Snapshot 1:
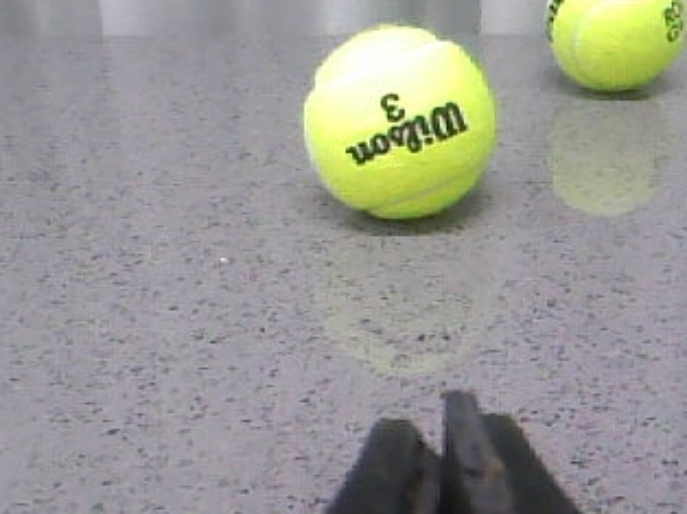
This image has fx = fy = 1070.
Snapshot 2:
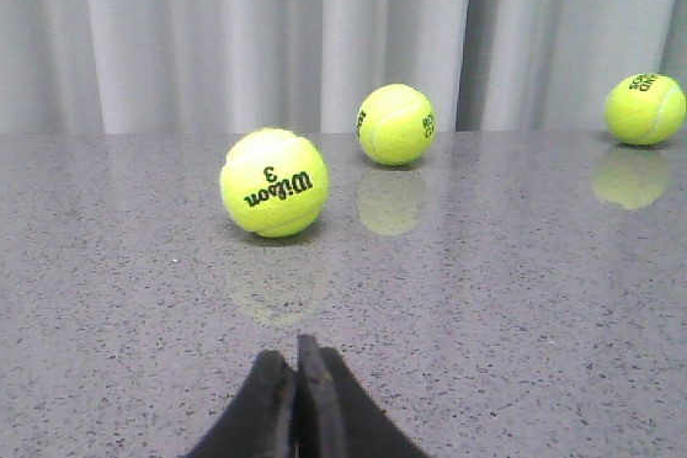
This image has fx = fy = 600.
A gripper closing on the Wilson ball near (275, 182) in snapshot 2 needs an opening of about 0.068 metres.
